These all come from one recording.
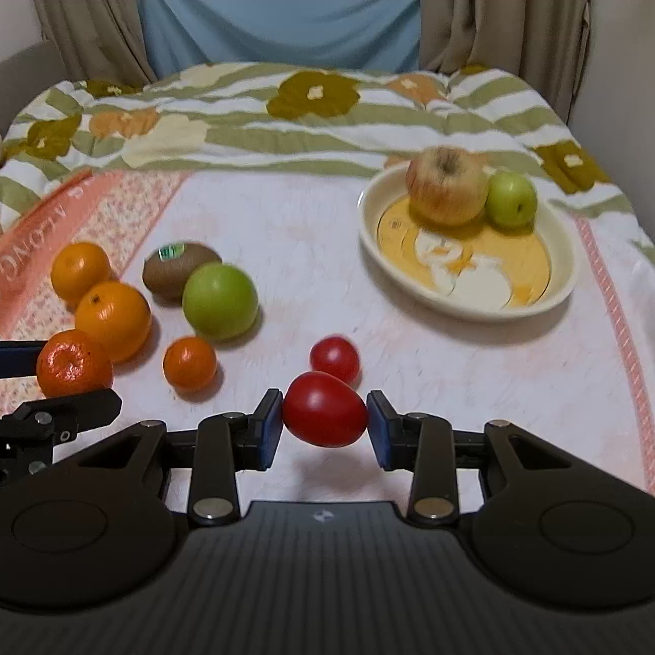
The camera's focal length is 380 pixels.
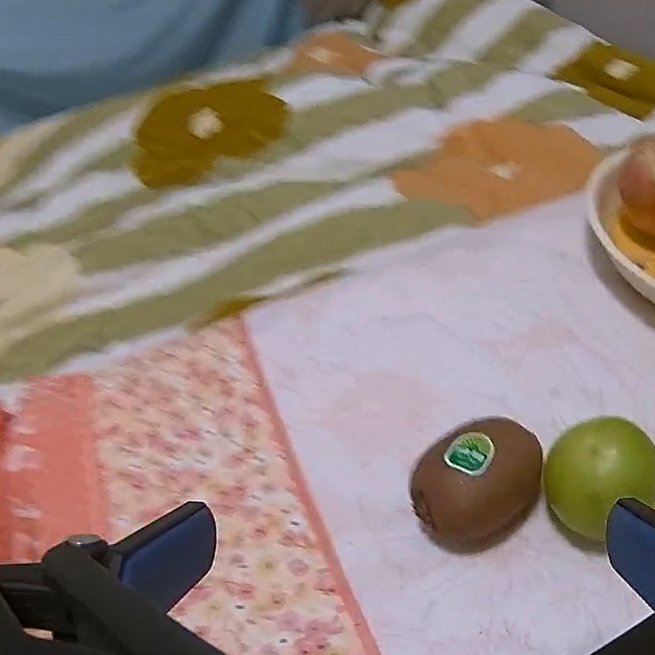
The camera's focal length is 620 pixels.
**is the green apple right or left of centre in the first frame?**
left

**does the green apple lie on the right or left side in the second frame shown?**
right

